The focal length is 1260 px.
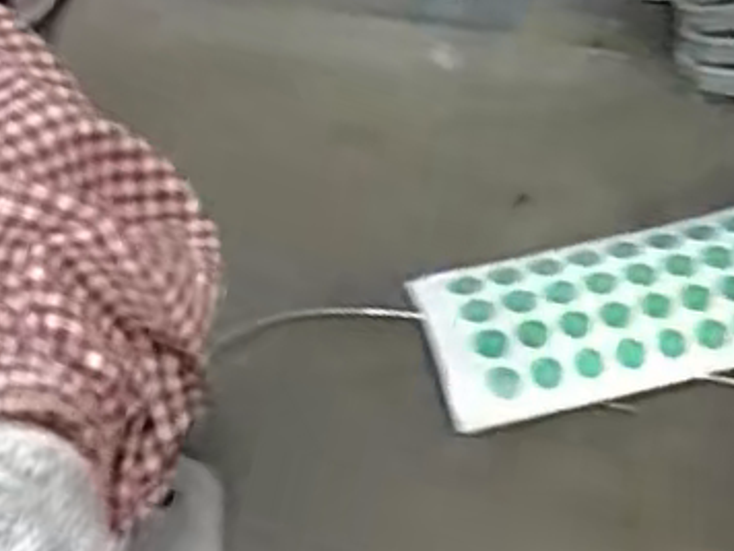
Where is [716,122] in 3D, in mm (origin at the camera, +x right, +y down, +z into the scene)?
(132, -58, 467)

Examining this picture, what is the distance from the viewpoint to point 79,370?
0.746 ft

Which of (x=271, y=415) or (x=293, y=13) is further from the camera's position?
(x=293, y=13)

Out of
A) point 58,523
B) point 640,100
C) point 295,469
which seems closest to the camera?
point 58,523

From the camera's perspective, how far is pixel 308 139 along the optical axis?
1.464ft

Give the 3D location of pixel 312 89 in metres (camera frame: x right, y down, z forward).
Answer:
(-0.019, -0.067, 0.457)

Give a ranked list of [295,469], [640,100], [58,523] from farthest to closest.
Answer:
1. [640,100]
2. [295,469]
3. [58,523]

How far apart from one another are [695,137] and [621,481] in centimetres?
16.3

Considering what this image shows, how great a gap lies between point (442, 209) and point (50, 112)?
195 millimetres

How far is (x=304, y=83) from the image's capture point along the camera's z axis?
1.505 feet

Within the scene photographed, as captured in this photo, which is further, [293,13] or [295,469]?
[293,13]

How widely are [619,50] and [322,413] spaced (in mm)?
208

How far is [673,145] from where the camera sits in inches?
18.04

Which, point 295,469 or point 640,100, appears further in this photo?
point 640,100

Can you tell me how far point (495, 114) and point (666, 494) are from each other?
0.161 meters

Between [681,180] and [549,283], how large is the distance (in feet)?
0.312

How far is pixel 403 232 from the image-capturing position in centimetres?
42.3

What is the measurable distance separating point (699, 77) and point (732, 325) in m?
0.137

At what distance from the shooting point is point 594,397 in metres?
0.363

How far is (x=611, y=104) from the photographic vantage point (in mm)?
466

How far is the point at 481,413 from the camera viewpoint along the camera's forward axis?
1.184 ft

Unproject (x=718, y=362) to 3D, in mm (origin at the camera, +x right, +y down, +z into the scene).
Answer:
(104, 26, 367)

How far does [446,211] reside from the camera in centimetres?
42.5
